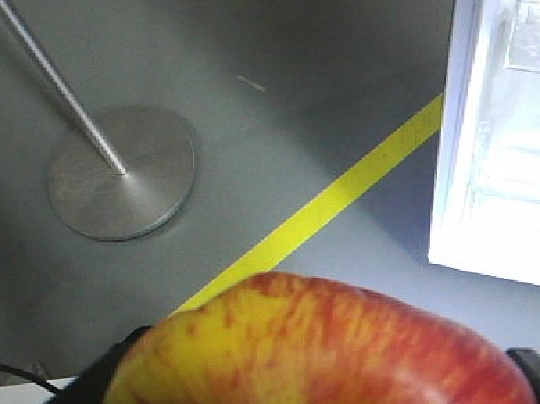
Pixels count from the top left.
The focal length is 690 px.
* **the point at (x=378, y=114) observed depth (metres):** 1.31
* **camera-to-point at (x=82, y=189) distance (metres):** 1.30
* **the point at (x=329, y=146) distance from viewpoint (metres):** 1.29
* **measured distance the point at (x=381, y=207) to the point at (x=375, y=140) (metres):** 0.14
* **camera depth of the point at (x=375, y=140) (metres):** 1.29
